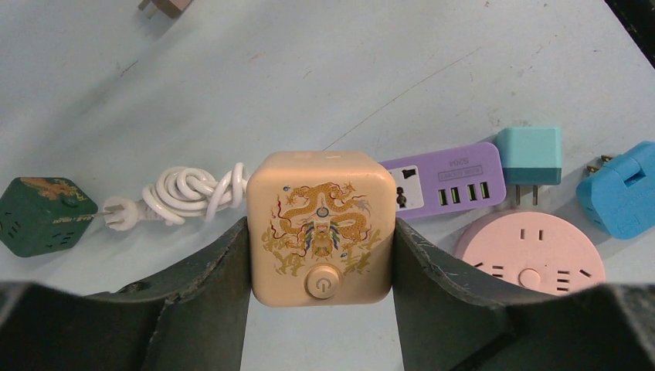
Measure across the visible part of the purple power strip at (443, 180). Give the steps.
Physical size ≈ 4.9 cm
Endpoints: (438, 150), (450, 212)
Size in the image = √((450 - 438)² + (212 - 150)²) = 63 px
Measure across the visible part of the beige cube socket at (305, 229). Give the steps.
Physical size ≈ 5.4 cm
Endpoints: (249, 229), (393, 229)
Size in the image = 393 - 249 = 144 px
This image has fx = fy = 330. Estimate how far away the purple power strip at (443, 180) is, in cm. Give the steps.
Distance from the camera = focal length × physical size / size in the image = 330 × 4.9 / 63 = 25.7 cm
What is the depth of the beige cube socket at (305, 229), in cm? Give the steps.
Distance from the camera = focal length × physical size / size in the image = 330 × 5.4 / 144 = 12.4 cm
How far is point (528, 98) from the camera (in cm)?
27.3
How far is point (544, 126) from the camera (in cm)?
24.9
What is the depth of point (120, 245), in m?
0.35
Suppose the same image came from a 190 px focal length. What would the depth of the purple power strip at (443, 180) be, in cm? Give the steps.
Distance from the camera = focal length × physical size / size in the image = 190 × 4.9 / 63 = 14.8 cm
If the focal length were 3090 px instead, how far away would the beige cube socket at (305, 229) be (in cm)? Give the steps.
Distance from the camera = focal length × physical size / size in the image = 3090 × 5.4 / 144 = 115.9 cm
